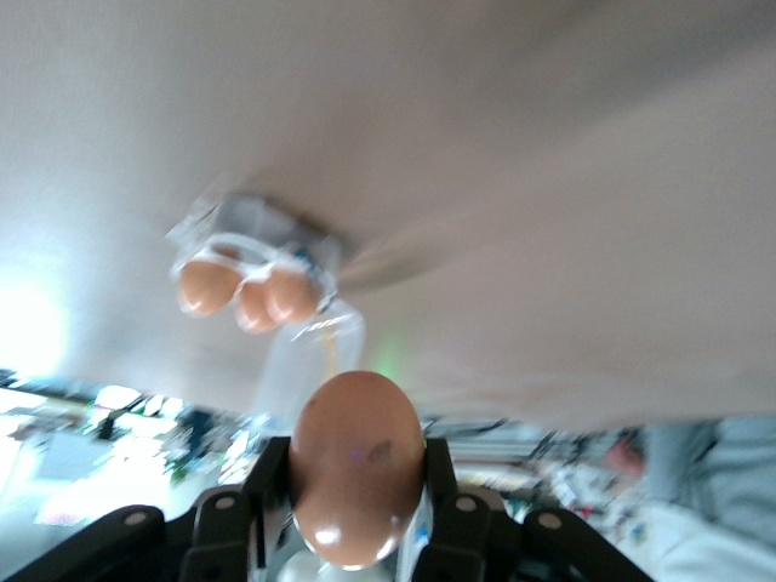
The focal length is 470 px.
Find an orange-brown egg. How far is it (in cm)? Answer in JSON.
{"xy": [357, 449], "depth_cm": 13.5}
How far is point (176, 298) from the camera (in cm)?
51.5
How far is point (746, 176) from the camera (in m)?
0.227
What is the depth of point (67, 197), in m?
0.340
